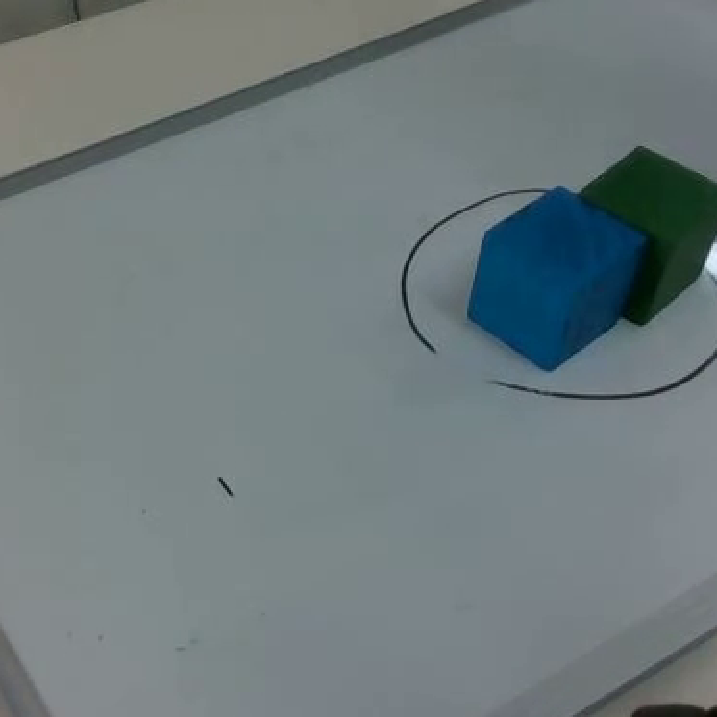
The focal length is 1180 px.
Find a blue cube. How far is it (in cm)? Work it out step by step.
Location: (562, 262)
Edge pixels: (511, 347), (593, 206)
Size in pixels = sqrt((593 - 511)**2 + (347 - 206)**2) = 163 px
Physical size ~ 6.9 cm
Distance = focal length * physical size / size in pixels = 1180 * 6.9 / 163 = 50.0 cm
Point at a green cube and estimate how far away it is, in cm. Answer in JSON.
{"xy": [667, 200], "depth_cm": 51.6}
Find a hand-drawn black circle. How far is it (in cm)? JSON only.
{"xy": [689, 377], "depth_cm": 52.1}
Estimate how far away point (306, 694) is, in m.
0.422
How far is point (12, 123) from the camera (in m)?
0.652
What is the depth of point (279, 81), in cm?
66.7
